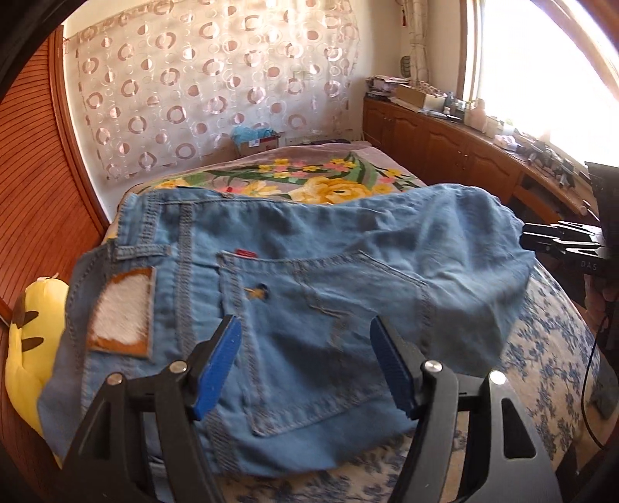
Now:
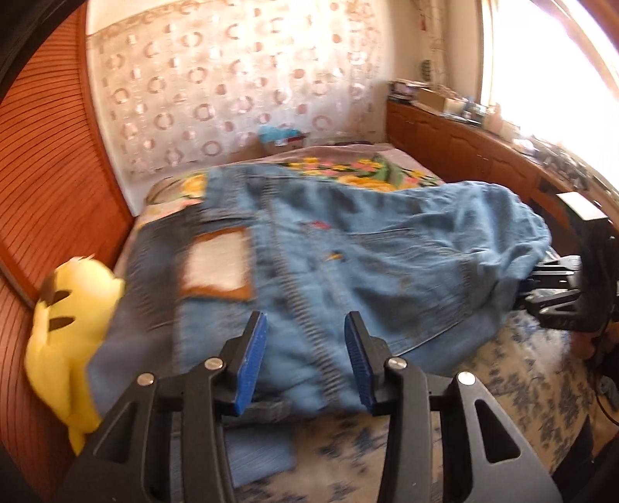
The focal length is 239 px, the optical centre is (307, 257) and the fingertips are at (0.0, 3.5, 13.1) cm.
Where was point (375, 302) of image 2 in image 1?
[298, 352]
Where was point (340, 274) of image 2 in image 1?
[258, 317]
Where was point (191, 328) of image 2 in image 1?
[94, 383]
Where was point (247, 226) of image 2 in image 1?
[153, 266]
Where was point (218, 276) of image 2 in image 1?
[120, 328]
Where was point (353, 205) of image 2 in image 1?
[289, 226]
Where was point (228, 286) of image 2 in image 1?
[127, 339]
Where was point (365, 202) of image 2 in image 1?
[305, 220]
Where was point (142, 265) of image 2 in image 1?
[73, 303]
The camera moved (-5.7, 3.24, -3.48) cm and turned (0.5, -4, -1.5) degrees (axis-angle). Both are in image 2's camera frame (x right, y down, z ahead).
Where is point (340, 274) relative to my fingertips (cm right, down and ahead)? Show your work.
Same point in image 1: (258, 317)
Lens distortion: small
With the camera's turn undone = (258, 317) rotated by (-0.5, 4, 1.5) degrees = (274, 317)
Parallax in x = 274 - 340 = -66 px
Pixels from centre = 274 - 307 = -33 px
Depth = (focal length × move right - pixels from centre × move ahead) / parallax = (239 × (-5.7) - (-33) × (-3.48)) / (-66) = (-1362.3 - 114.84) / (-66) = -1477.14 / (-66) = 22.4 cm
Right of the camera = (x - centre x) × depth / focal length = (340 - 307) × 22.4 / 239 = 3.1 cm
Down from the camera = (y - centre y) × depth / focal length = (274 - 257) × 22.4 / 239 = 1.6 cm
Offset = (right, down, depth) - fingertips = (3.1, 1.6, 22.4) - (0.0, 3.5, 13.1) = (3.1, -1.9, 9.3) cm
Between the fingers? no
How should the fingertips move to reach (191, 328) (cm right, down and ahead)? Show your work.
Same point in image 1: (94, 383)
Lens distortion: too large to triangulate
Depth by eye ≈ 13.0 cm
Right of the camera ≈ -7.1 cm
Down from the camera ≈ 4.4 cm
Offset = (right, down, depth) - fingertips = (-7.1, 4.4, 13.0) - (0.0, 3.5, 13.1) = (-7.1, 0.9, -0.1) cm
Between the fingers? no
